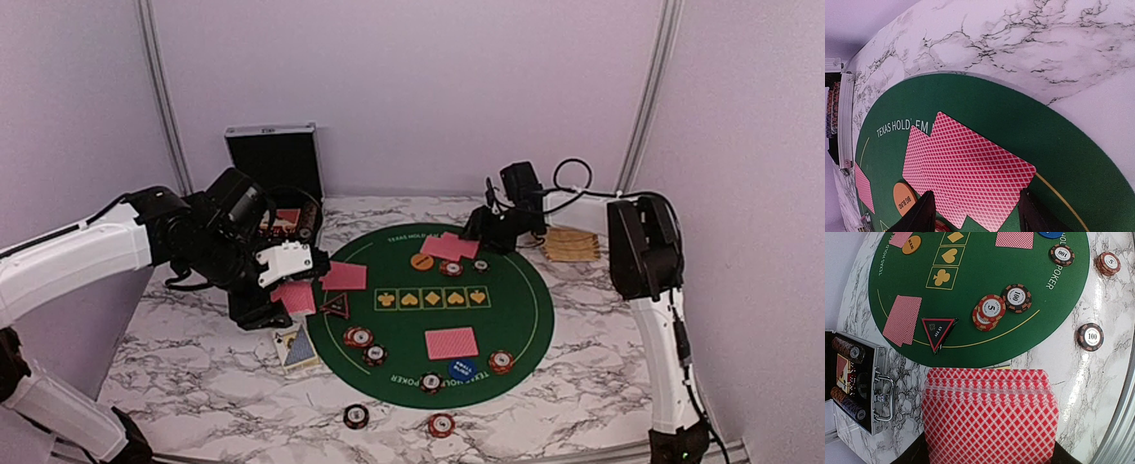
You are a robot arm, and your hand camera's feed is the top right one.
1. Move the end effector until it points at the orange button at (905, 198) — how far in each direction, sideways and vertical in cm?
7.9 cm to the left and 6.5 cm down
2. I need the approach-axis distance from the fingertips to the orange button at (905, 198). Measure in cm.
about 4.0 cm
